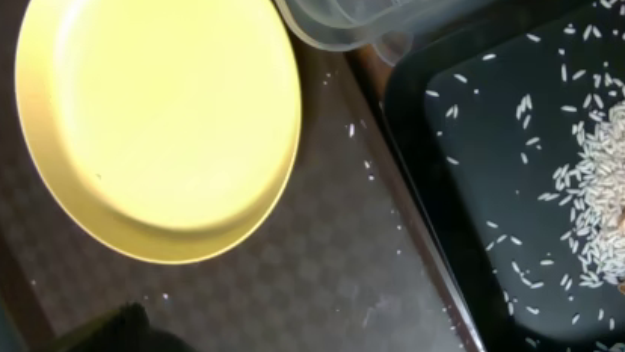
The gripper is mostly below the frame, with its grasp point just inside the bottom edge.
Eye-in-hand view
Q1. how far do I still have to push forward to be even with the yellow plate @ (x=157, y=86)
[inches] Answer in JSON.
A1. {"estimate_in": 8.1}

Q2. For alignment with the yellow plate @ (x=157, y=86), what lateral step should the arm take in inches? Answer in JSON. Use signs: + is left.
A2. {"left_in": 5.3}

